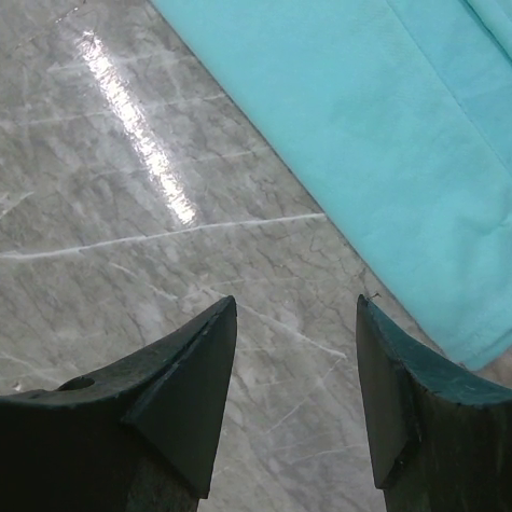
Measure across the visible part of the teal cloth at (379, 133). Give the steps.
True span ≈ 13.0 cm
Opposite edges: (311, 192), (492, 37)
Span in pixels = √((492 - 311)² + (192 - 37)²) = 238 px
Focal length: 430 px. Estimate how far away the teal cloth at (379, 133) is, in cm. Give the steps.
Distance = focal length · true span / span in pixels = 430 · 13.0 / 238 = 23.5 cm
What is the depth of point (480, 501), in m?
0.048
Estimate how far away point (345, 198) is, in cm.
24.1
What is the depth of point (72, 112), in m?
0.248
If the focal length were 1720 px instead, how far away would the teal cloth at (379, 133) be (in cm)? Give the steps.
Distance = focal length · true span / span in pixels = 1720 · 13.0 / 238 = 93.9 cm
